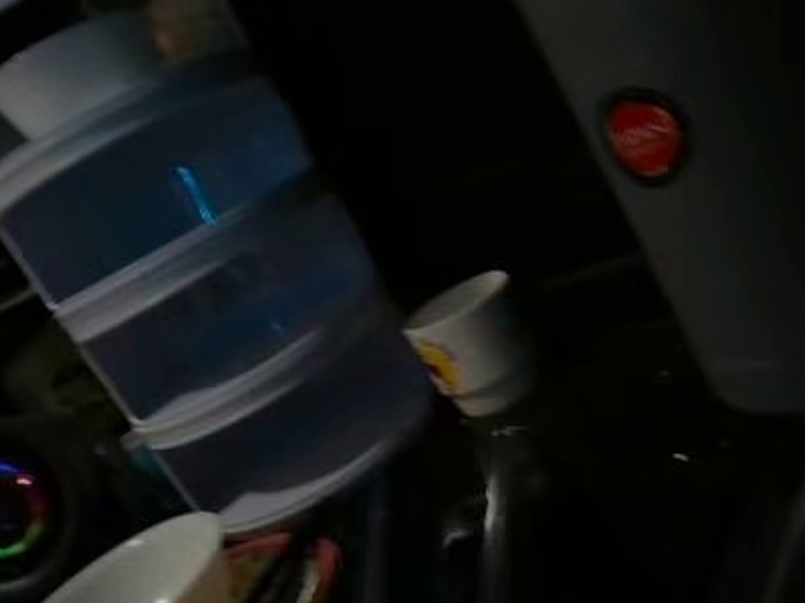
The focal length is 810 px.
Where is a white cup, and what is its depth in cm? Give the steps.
Position in the image: (471, 343)
Edges: (433, 374), (519, 325)
Span in pixels = √((519 - 433)² + (374 - 325)²) = 99 px
True span ≈ 7.2 cm
Distance from the camera = focal length · true span / span in pixels = 810 · 7.2 / 99 = 58.9 cm
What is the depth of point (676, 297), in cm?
41.9
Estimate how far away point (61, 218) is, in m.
0.55
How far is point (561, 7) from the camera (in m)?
0.36
